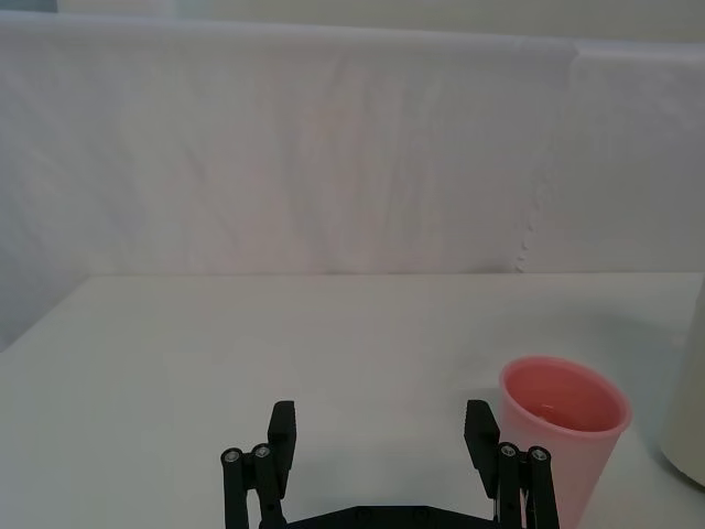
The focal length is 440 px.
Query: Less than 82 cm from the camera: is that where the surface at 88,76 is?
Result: Yes.
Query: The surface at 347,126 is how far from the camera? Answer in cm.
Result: 53 cm.
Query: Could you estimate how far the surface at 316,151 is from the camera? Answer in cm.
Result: 54 cm.
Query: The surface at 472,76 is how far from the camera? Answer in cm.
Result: 51 cm.
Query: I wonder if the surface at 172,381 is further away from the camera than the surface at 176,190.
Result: No.
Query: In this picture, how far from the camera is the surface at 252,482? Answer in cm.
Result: 14 cm.
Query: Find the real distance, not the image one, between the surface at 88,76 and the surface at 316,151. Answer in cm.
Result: 26 cm.
